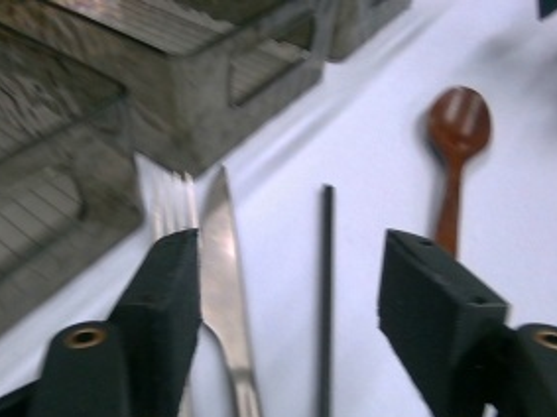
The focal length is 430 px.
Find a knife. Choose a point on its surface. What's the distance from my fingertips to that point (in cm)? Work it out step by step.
Where the fingertips would meet: pixel (290, 264), depth ≈ 11.4 cm
Knife: pixel (223, 290), depth ≈ 19.9 cm
Forward = object depth - fingertip depth = 19.9 - 11.4 = 8.5 cm
Right of the fingertips ≈ -2.4 cm
Down from the fingertips ≈ 1.8 cm
Total distance = √(forward² + right² + down²) = √(8.5² + (-2.4)² + 1.8²) = 9.0 cm
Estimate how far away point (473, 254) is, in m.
0.22
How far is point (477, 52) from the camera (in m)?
0.36
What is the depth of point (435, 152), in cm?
27.5
